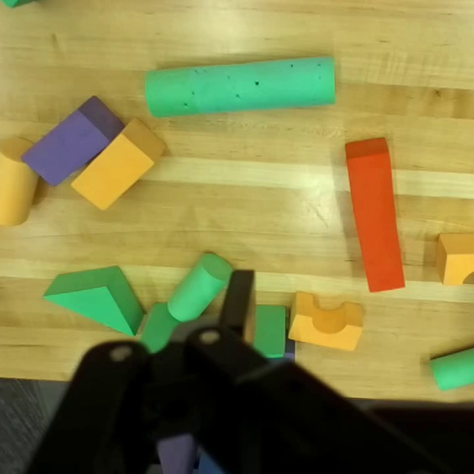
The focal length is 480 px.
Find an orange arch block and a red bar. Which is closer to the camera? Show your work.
Orange arch block: at (329, 324), depth ≈ 52.3 cm
Red bar: at (376, 218), depth ≈ 43.9 cm
Comparison: 43.9 < 52.3
Closer: red bar
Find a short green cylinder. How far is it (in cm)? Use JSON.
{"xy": [467, 367], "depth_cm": 57.3}
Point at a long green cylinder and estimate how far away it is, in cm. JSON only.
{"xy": [239, 85], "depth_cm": 38.3}
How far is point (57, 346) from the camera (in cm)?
59.1
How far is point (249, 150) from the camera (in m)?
0.447
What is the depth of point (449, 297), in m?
0.529
